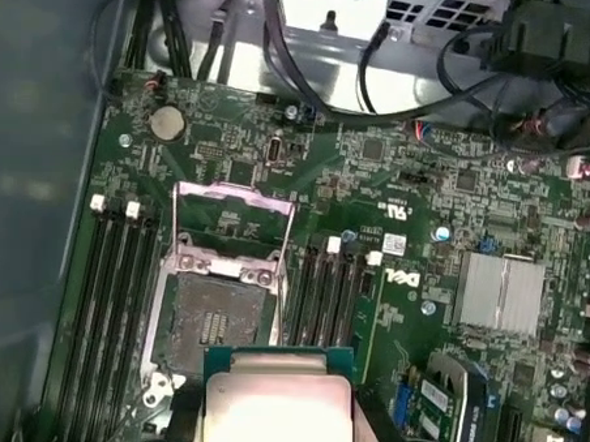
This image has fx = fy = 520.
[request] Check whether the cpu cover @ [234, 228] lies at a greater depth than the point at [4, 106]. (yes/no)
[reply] Yes.
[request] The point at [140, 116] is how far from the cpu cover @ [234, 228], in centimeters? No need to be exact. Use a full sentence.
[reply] The actual distance between the cpu cover @ [234, 228] and the point at [140, 116] is close to 9 cm.
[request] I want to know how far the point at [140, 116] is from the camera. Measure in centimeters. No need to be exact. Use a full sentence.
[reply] From the lens, the point at [140, 116] is about 30 cm away.
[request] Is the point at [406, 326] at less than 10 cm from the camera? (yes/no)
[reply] No.
